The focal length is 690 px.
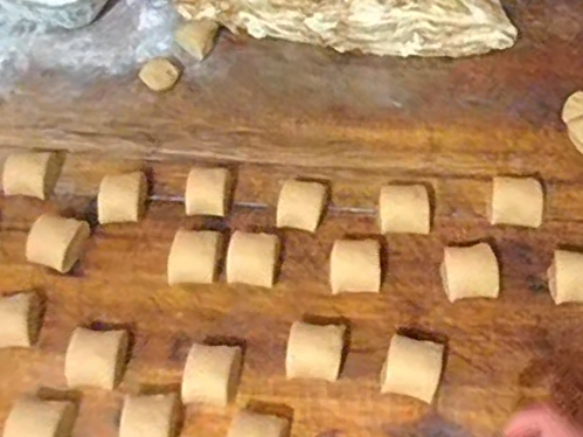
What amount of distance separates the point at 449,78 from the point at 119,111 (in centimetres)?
43.9

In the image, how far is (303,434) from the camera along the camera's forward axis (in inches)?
27.61

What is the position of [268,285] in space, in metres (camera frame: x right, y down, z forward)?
(-0.025, 0.072, 0.770)

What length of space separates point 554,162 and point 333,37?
0.342m

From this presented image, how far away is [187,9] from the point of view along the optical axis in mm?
961

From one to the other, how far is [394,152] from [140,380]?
403 millimetres

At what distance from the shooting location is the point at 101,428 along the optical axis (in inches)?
27.81

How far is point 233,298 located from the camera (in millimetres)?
770

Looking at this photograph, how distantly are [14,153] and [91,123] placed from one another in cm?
10.1

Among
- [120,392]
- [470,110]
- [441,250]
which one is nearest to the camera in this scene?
[120,392]

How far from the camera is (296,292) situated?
769 mm

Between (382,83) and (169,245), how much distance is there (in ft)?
1.185

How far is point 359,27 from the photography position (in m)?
0.937

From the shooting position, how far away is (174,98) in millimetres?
911

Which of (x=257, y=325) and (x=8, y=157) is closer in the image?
(x=257, y=325)

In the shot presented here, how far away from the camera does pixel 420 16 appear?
2.985 feet

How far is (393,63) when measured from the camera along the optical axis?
0.956 m

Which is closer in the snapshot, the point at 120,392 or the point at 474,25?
the point at 120,392

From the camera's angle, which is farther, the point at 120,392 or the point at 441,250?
the point at 441,250

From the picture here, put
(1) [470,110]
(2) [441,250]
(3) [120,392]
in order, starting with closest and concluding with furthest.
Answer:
(3) [120,392], (2) [441,250], (1) [470,110]

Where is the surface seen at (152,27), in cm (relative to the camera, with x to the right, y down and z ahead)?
(-20.2, -27.7, 98.6)

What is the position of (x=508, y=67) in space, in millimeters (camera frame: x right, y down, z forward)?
(295, -205, 925)

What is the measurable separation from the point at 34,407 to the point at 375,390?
340 mm
